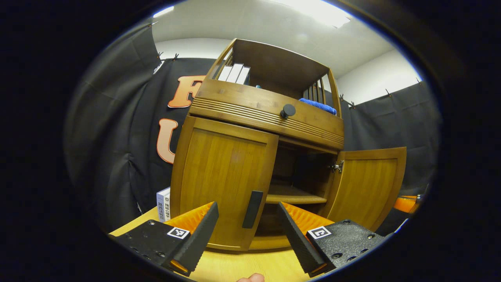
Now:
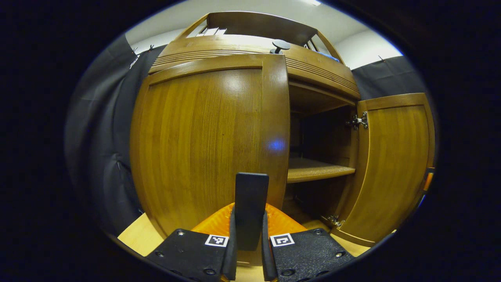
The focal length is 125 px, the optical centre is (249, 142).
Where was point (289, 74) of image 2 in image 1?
[289, 134]
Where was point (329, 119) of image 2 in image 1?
[317, 160]
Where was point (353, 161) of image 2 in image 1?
[326, 194]
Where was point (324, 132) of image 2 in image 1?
[311, 169]
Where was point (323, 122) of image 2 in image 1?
[312, 161]
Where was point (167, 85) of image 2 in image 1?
[207, 133]
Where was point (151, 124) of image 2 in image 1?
[192, 157]
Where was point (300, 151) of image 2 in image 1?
[291, 181]
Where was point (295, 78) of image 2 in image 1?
[292, 137]
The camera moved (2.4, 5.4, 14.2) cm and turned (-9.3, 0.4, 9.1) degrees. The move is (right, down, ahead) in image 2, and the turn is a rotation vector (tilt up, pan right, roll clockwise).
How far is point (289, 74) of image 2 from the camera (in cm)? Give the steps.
Same point in image 1: (289, 134)
Lens distortion: too large to triangulate
Depth: about 20.9 cm
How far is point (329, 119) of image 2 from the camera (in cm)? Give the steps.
Same point in image 1: (317, 160)
Lens distortion: too large to triangulate
Depth: about 38.3 cm
